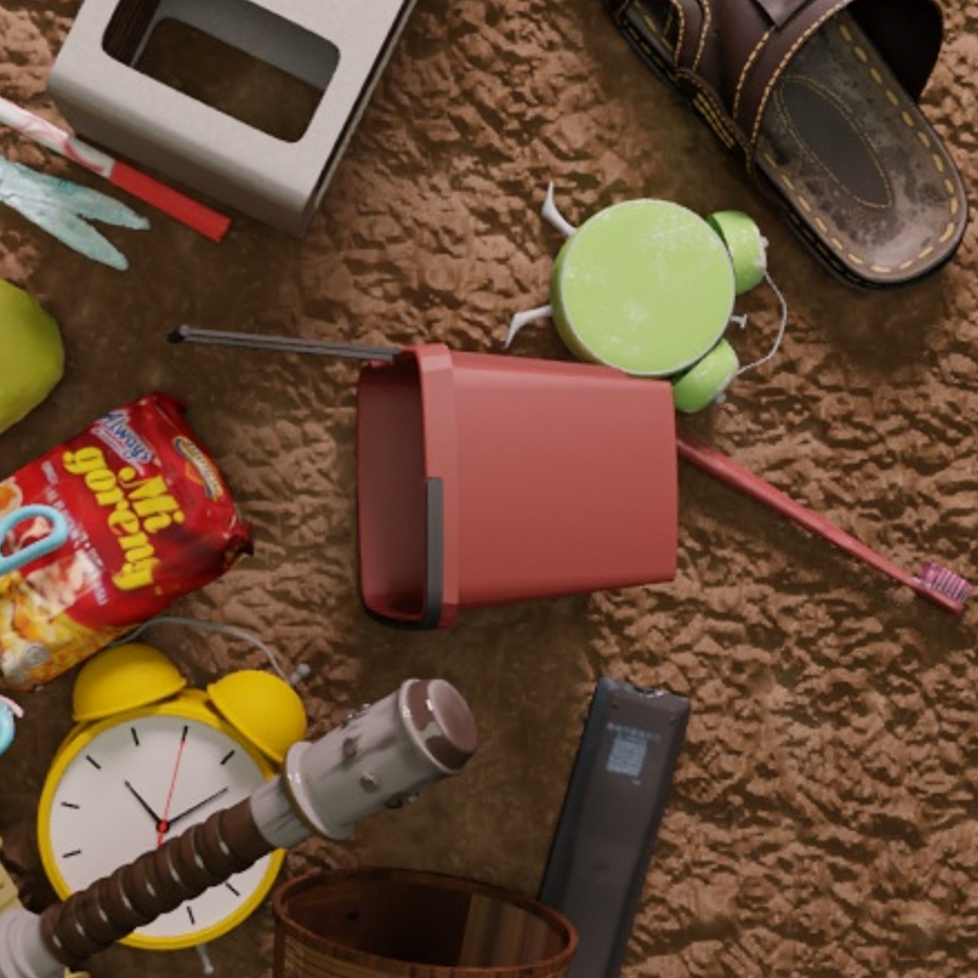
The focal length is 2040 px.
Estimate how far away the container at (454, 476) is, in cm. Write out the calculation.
Opposite edges: (179, 343), (644, 378)
Actual span ≈ 19.9 cm
Span in pixels = √((644 − 179)² + (378 − 343)²) = 466 px
Depth = focal length × actual span / span in pixels = 2040 × 19.9 / 466 = 87.1 cm
